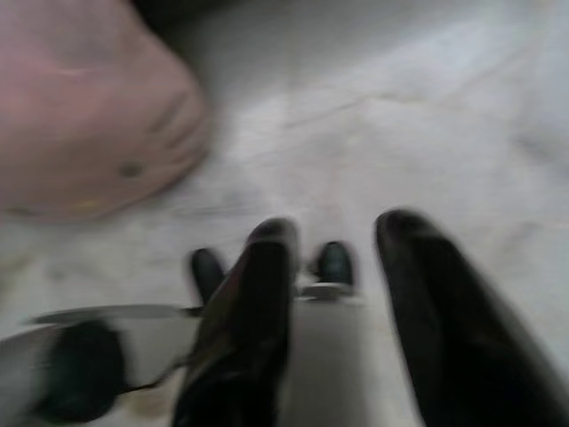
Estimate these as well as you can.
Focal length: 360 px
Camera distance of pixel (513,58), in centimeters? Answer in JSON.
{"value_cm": 59.9}
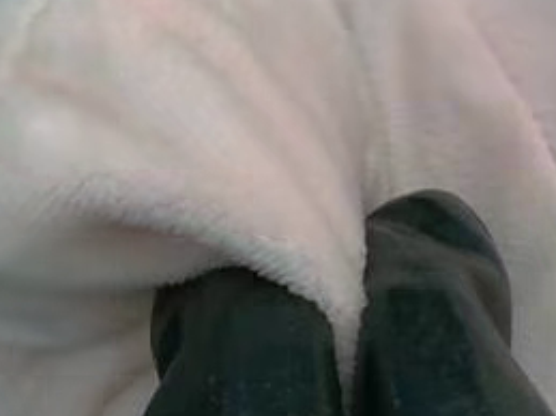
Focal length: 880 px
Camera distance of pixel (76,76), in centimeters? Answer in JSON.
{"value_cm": 8.3}
